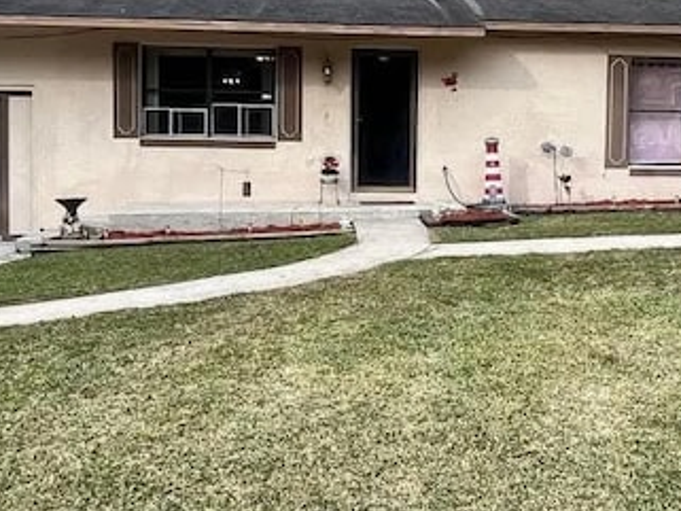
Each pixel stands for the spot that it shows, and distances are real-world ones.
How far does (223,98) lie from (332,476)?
28.5 ft

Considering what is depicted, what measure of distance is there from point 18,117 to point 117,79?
1295 millimetres

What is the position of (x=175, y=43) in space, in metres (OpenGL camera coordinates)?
(-1.99, 2.56, -11.49)

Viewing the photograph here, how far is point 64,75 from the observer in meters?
11.6

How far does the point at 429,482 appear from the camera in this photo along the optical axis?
137 inches

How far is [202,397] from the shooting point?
14.8 ft

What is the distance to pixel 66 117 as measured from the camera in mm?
11614

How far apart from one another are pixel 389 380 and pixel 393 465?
3.26ft

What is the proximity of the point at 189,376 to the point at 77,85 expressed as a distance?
763 centimetres

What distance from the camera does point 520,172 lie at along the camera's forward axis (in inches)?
469

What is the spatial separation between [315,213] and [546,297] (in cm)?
501

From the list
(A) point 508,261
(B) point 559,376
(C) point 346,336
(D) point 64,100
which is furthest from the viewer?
(D) point 64,100

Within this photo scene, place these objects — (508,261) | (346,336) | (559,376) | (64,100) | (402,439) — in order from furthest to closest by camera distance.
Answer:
(64,100)
(508,261)
(346,336)
(559,376)
(402,439)

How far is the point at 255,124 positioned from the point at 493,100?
2975 millimetres

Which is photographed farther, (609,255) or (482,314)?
(609,255)

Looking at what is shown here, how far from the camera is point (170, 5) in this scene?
11358 millimetres

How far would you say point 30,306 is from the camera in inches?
271

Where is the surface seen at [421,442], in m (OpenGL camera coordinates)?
(0.33, -0.75, -3.86)

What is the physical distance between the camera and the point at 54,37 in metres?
11.5

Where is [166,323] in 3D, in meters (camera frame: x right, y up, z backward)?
(-1.07, -0.41, -6.01)

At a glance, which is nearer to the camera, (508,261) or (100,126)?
(508,261)

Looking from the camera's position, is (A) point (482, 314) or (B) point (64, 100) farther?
(B) point (64, 100)

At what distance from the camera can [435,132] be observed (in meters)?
11.8
